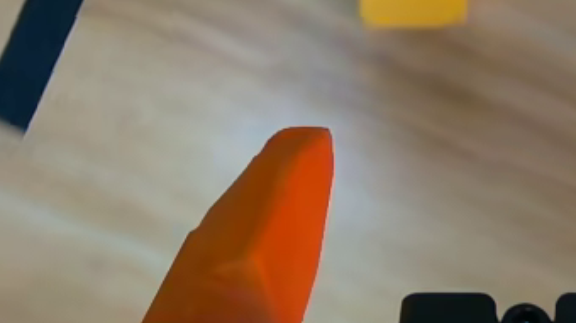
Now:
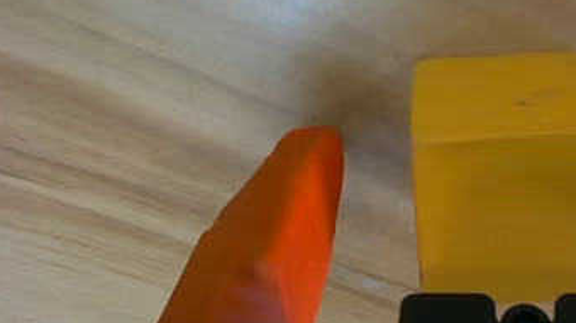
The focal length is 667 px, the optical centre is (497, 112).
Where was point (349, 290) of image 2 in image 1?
[321, 90]
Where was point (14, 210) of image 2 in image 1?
[126, 26]
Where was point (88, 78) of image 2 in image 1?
out of view
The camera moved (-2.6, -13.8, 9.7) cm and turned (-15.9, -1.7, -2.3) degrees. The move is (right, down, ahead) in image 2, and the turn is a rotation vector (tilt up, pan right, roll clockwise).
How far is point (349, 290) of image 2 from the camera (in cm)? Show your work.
In image 1: (321, 90)
Lens distortion: small
Corrected for the turn = (321, 90) rotated by (15.9, 1.7, 2.3) degrees = (339, -108)
Parallax in y = -108 − 290 = -398 px
Pixels from centre = -108 − 112 = -220 px
Depth = (focal length × move down − pixels from centre × move ahead) / parallax = (667 × (-13.8) − (-220) × 9.7) / (-398) = (-9204.6 − (-2134)) / (-398) = -7070.6 / (-398) = 17.8 cm
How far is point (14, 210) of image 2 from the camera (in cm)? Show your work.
In image 1: (126, 26)
Lens distortion: too large to triangulate
Depth ≈ 15.7 cm
